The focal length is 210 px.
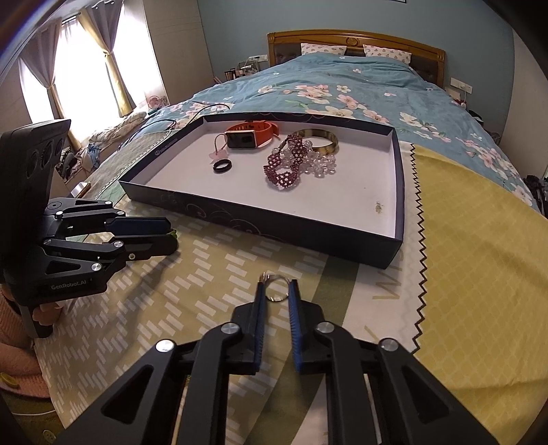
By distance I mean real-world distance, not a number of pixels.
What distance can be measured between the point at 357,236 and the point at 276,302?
0.06 metres

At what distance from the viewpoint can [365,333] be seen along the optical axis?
106 millimetres

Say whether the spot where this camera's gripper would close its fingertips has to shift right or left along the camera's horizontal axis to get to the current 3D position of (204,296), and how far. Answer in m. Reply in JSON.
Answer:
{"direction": "left", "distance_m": 0.050}

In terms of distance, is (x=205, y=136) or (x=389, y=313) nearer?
(x=389, y=313)

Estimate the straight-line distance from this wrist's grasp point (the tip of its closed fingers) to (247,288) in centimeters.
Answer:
2.0

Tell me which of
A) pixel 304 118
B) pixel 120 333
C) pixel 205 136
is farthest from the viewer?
pixel 205 136

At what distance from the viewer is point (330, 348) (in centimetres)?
6.9

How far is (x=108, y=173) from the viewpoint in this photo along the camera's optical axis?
30.9 centimetres

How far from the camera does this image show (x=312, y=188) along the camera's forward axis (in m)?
0.19

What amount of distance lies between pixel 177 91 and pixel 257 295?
273.3 cm

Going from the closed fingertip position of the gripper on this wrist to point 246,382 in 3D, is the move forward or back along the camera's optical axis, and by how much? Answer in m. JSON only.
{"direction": "back", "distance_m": 0.033}

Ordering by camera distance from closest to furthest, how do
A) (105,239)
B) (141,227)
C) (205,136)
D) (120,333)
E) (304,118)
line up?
(120,333) → (141,227) → (105,239) → (304,118) → (205,136)

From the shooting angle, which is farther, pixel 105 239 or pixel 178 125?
pixel 178 125

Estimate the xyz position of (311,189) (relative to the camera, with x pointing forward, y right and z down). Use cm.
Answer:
(18.8, 3.3, -4.4)

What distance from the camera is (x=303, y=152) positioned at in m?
0.21

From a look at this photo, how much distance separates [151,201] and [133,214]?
0.04 m

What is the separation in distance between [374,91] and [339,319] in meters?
1.04

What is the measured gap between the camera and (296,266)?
141 mm

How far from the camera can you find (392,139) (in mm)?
202

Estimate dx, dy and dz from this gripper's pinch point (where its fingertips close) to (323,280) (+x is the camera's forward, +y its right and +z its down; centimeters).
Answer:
(0.3, 3.0, -0.8)

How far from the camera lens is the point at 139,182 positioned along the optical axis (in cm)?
23.3

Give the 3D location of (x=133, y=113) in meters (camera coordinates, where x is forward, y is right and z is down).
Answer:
(1.687, -1.632, -1.425)

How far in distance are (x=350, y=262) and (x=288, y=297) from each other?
0.05 meters

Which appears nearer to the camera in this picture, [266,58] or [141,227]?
[141,227]

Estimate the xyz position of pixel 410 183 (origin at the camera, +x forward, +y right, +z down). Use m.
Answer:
(0.181, 0.140, -0.055)

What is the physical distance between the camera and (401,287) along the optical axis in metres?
0.12

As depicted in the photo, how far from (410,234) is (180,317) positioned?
183 mm
